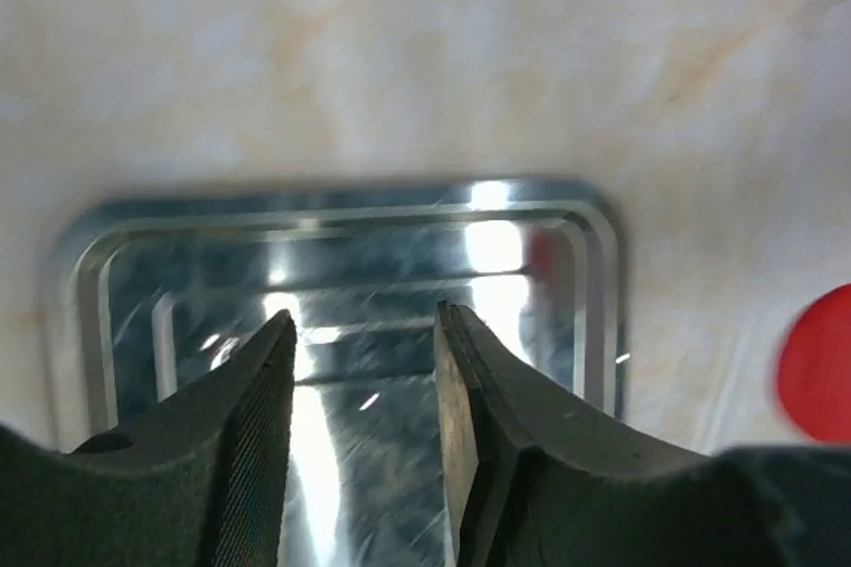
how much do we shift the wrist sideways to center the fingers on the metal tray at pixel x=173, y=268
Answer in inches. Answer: left 3.4
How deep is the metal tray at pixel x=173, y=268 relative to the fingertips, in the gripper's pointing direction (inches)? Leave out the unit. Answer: 3.4
